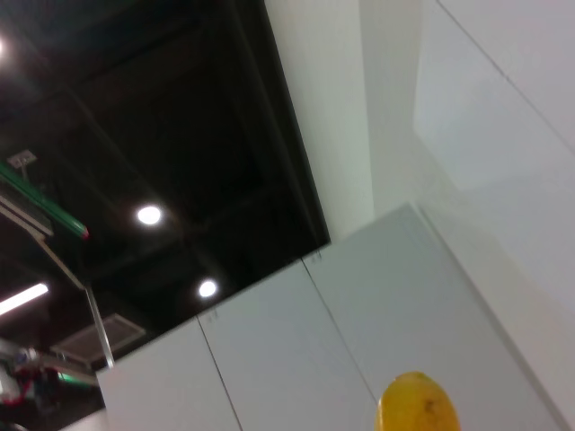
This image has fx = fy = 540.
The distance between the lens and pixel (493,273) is 1.28m.
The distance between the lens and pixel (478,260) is 1.34m.
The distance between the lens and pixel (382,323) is 1.50m.
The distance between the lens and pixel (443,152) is 1.11m.
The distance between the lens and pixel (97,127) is 3.34m.
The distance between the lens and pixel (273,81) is 2.93m.
